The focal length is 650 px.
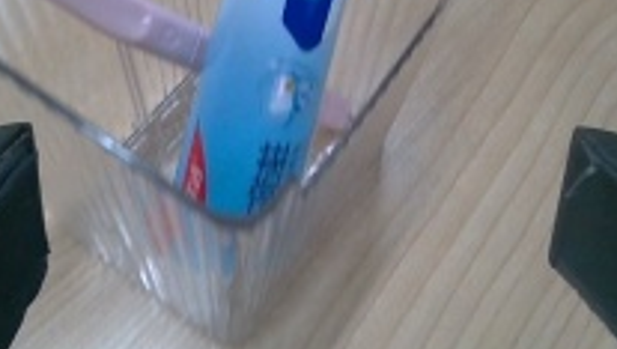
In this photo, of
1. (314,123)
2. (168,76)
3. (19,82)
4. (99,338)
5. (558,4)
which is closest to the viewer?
(19,82)

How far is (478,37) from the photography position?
276 millimetres

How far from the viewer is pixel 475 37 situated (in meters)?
0.276

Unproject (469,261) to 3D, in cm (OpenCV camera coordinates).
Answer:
(5.5, 3.0, 22.7)

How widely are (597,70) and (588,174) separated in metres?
0.200

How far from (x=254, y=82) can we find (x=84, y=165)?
1.67 inches

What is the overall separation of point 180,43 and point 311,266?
87 millimetres

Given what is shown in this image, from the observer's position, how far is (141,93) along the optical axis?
0.244 metres

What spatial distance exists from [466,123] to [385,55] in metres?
0.064

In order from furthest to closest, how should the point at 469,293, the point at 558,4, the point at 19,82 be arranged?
1. the point at 558,4
2. the point at 469,293
3. the point at 19,82

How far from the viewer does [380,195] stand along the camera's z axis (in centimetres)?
23.5

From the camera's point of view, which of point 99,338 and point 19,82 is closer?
point 19,82

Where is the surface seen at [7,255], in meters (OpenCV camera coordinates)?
(-0.041, 0.011, 0.084)

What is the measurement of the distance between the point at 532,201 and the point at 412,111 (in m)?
0.055

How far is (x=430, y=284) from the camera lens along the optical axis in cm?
22.1

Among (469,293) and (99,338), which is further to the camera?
(469,293)

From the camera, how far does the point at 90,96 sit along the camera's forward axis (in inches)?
9.13

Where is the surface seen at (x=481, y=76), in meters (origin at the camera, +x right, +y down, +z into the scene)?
(0.069, -0.040, 0.266)

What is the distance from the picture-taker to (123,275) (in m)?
0.208

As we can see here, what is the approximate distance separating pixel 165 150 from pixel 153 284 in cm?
5.7

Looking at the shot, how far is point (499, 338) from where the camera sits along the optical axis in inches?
8.43

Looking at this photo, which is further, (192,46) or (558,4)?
(558,4)

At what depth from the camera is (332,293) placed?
0.706 ft
